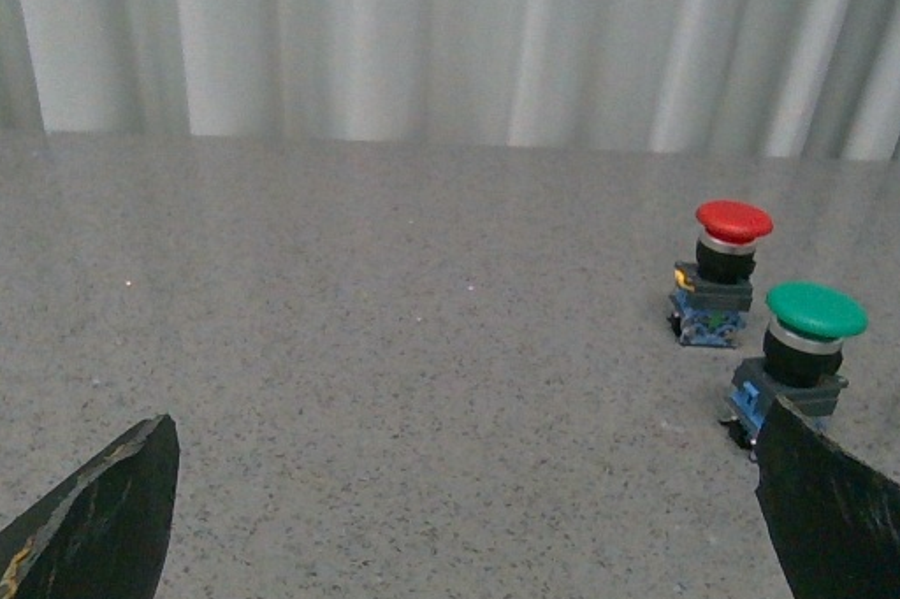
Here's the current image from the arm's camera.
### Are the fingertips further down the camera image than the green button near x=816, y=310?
Yes.

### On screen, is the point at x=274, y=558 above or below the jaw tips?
Below.

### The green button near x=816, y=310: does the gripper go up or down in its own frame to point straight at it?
Down.

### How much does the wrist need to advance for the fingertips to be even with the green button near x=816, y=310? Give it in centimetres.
About 16.2 cm.

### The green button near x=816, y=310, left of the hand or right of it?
Right.

